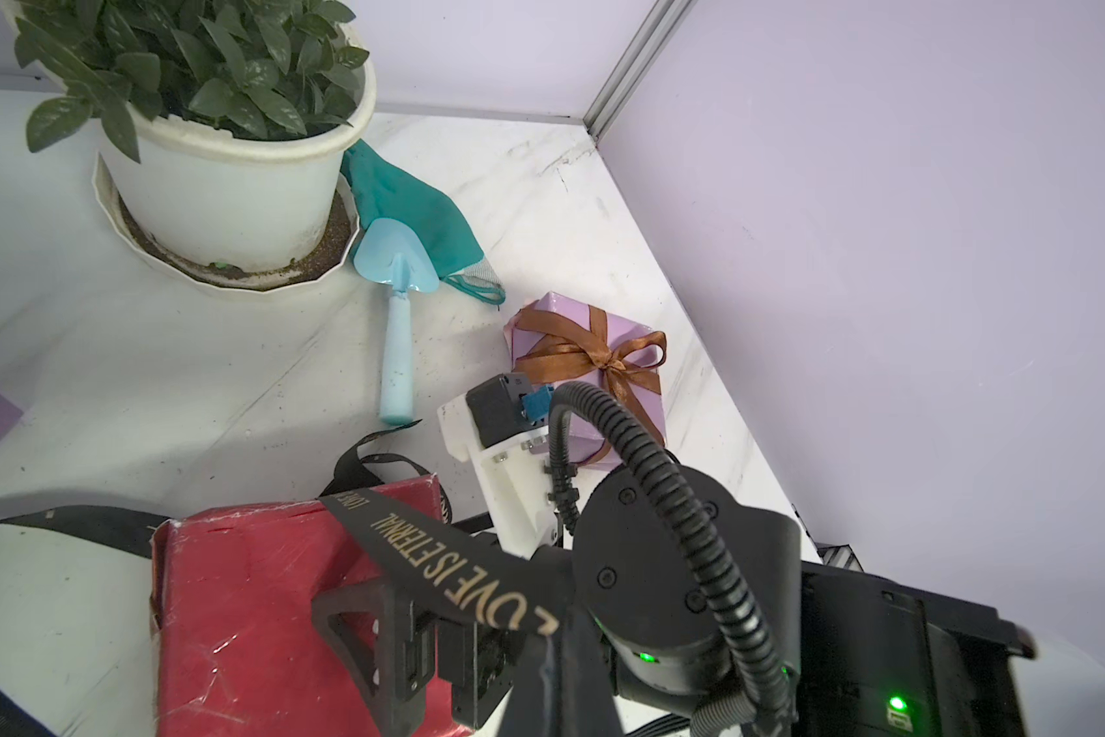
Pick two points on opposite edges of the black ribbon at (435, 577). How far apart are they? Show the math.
Real size ≈ 2.8 cm
Endpoints: (423, 606), (456, 528)
Size in the image = √((456 - 423)² + (606 - 528)²) = 85 px
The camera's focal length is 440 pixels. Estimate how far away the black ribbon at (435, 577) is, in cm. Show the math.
Depth = focal length · real size / size in the image = 440 · 2.8 / 85 = 14.5 cm
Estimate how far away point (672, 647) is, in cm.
12.0
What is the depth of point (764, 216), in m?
0.60
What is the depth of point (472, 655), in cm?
19.1
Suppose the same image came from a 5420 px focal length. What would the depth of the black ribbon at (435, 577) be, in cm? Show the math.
Depth = focal length · real size / size in the image = 5420 · 2.8 / 85 = 178.5 cm
